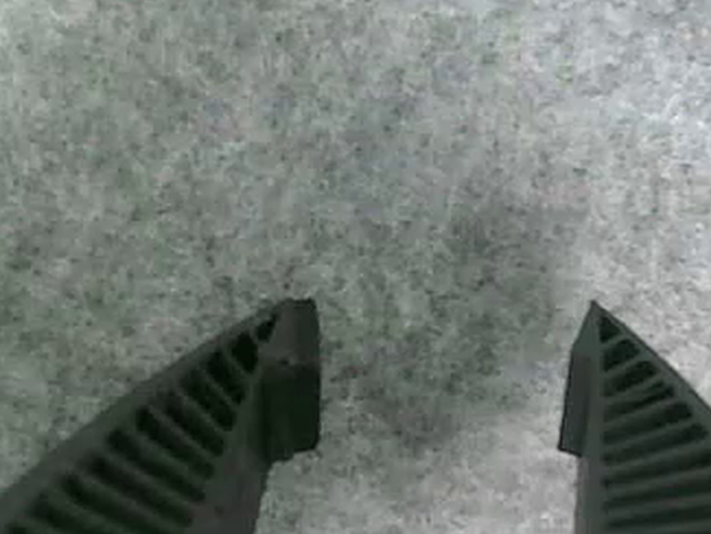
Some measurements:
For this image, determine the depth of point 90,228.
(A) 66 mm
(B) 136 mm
(B)
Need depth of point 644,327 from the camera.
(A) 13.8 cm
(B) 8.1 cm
(A)
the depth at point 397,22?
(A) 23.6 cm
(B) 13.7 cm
(B)
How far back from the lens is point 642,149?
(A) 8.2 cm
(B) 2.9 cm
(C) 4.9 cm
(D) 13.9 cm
(D)
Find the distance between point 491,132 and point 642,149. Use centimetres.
2.2 cm
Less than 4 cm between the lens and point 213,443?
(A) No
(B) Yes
(A)
